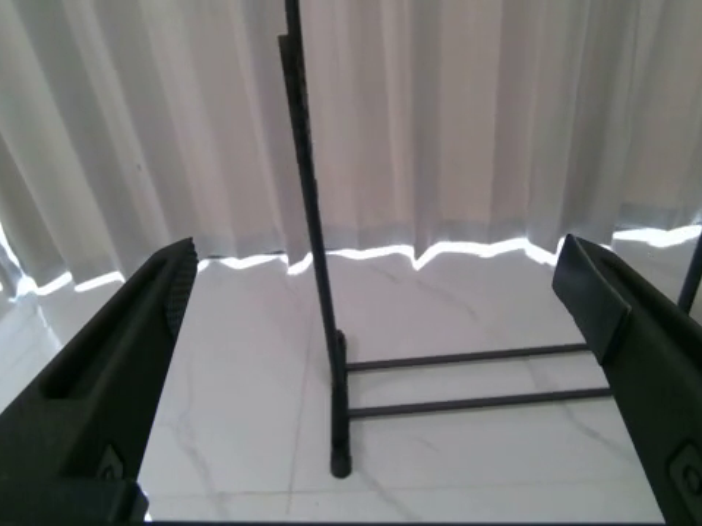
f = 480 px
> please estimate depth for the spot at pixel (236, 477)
Around 0.902 meters.
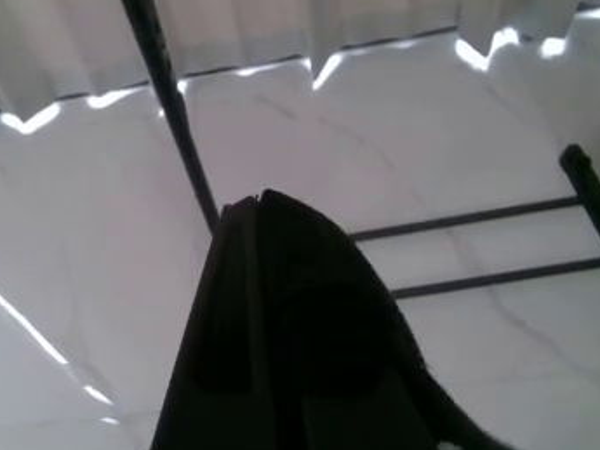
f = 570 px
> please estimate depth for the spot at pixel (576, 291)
Around 1.103 meters.
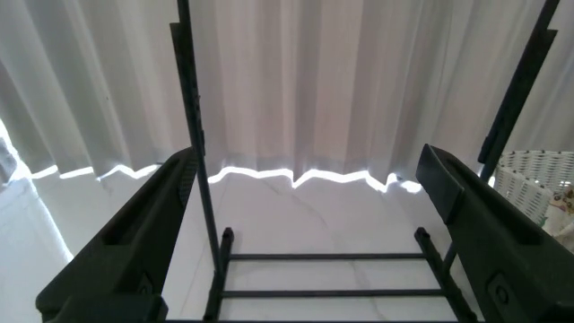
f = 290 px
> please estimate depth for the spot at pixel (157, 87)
Around 1.299 meters.
